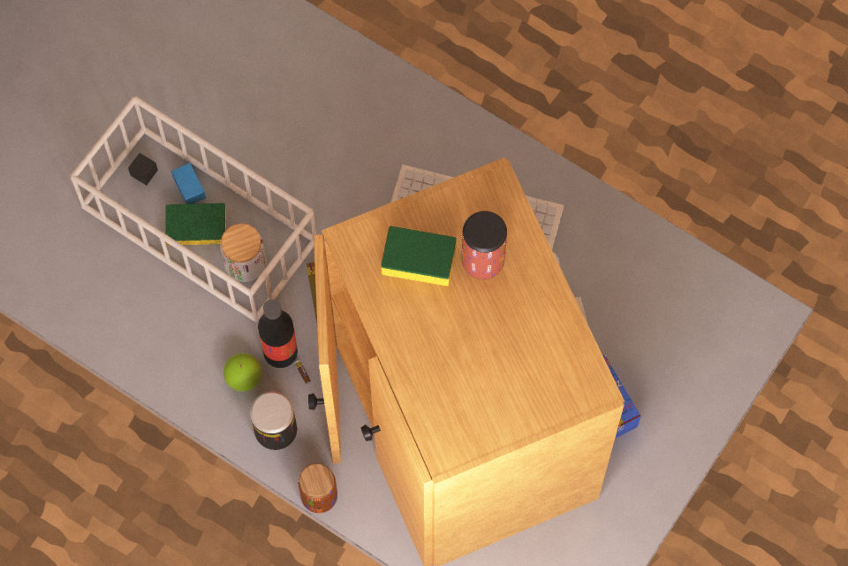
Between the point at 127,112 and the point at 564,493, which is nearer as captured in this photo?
the point at 564,493

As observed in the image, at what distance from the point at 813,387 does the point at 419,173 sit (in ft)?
3.904

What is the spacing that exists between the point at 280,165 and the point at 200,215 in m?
0.178

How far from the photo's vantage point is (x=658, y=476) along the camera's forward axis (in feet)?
12.870

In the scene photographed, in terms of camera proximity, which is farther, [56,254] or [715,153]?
[715,153]

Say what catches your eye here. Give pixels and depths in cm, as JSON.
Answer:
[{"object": "can", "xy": [483, 245], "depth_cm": 335.7}]

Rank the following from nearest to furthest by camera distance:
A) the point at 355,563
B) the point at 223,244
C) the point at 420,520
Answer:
the point at 420,520 < the point at 223,244 < the point at 355,563

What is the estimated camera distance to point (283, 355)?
3.930 m

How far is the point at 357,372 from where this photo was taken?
3978 mm

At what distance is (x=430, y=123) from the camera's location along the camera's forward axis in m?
4.153

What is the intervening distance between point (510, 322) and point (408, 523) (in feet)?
1.761

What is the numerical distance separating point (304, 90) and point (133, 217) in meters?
0.441

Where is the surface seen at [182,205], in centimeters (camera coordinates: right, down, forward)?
(-43.1, -13.8, 406.8)

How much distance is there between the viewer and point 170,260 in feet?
13.283

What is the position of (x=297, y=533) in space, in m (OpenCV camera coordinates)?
(-0.263, 0.520, 4.731)

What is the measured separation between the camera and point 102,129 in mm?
4150

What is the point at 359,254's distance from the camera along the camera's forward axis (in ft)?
11.428

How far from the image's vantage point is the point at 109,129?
13.098 feet
